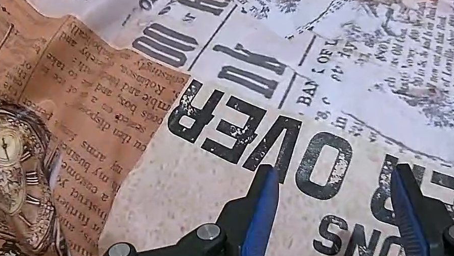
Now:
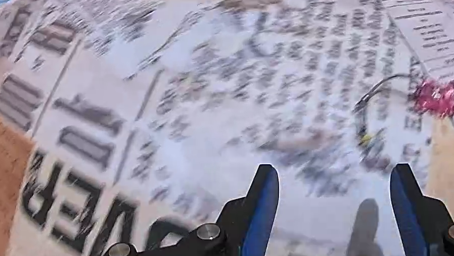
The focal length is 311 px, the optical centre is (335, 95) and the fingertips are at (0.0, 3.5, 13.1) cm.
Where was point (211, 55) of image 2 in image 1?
[356, 30]
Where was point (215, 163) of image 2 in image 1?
[364, 98]
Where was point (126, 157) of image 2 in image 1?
[290, 90]
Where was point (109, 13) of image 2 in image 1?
out of view
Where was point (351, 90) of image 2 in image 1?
[452, 64]
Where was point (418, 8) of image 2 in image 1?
out of view
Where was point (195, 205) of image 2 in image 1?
[351, 123]
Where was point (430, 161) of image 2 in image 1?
out of view
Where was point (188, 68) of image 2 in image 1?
[339, 36]
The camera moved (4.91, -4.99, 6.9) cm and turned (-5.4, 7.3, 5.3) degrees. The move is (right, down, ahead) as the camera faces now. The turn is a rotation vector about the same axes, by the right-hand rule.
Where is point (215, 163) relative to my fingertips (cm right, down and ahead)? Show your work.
In image 1: (364, 98)
Lens distortion: too large to triangulate
Depth ≈ 13.6 cm
Right of the camera ≈ -5.6 cm
Down from the camera ≈ 3.2 cm
Offset = (right, down, depth) − fingertips = (-5.6, 3.2, 13.6) − (0.0, 3.5, 13.1) = (-5.6, -0.3, 0.5) cm
If I closed now, would that point be between the fingertips? no
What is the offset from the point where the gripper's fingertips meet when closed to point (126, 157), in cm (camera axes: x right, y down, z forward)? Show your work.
In image 1: (290, 90)
Lens distortion: too large to triangulate
Depth ≈ 12.8 cm
Right of the camera ≈ -10.5 cm
Down from the camera ≈ 3.1 cm
Offset = (right, down, depth) − fingertips = (-10.5, 3.1, 12.8) − (0.0, 3.5, 13.1) = (-10.5, -0.4, -0.3) cm
If I closed now, would that point be between the fingertips? no
